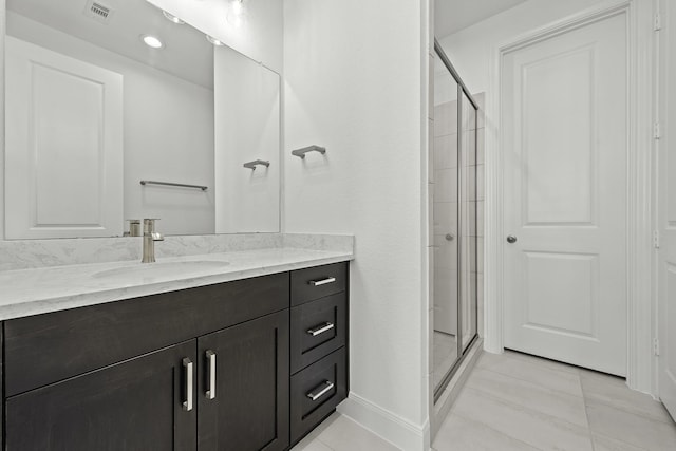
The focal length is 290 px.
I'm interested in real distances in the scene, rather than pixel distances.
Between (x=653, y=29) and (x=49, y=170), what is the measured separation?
315 cm

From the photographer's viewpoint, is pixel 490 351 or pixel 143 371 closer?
pixel 143 371

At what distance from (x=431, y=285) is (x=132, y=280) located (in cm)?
114

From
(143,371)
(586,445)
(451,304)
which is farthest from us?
(451,304)

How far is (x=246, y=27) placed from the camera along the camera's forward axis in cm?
170

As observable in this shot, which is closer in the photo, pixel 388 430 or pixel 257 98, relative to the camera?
pixel 388 430

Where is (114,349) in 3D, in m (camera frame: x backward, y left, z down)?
(-0.74, 0.57, 0.32)

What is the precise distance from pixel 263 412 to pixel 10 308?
2.72 feet

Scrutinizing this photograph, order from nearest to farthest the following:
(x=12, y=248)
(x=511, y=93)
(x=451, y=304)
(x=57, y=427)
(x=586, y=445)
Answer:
(x=57, y=427) < (x=12, y=248) < (x=586, y=445) < (x=451, y=304) < (x=511, y=93)

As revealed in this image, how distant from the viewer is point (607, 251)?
1935mm

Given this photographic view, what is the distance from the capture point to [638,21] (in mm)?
1768

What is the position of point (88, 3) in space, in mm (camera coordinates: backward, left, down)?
(-1181, 1025, -910)

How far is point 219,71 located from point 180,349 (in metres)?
1.46

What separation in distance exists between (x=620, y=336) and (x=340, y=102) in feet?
7.65

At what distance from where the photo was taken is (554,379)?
1869mm

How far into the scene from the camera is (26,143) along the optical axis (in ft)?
3.43

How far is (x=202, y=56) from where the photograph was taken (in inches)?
60.9

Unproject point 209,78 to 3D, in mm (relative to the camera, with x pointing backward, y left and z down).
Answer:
(-1582, 705, -807)

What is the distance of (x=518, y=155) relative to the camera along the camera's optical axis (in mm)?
2248

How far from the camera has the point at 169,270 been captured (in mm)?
1101

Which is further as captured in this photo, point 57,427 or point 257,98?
point 257,98

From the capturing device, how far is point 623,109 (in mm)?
1866

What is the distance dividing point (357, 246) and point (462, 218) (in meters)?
0.96
